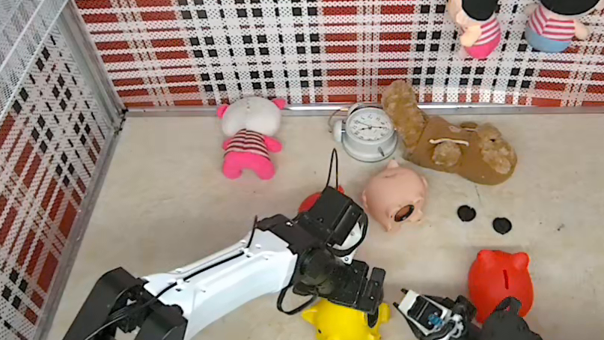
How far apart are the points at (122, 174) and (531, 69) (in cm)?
91.4
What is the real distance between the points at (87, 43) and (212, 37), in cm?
24.6
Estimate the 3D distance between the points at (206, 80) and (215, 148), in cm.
17.9
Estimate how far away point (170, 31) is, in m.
1.122
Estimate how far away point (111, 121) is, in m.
1.255
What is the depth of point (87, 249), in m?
1.029
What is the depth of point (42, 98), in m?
0.998
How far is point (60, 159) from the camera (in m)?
1.067
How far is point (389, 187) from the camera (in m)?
1.003
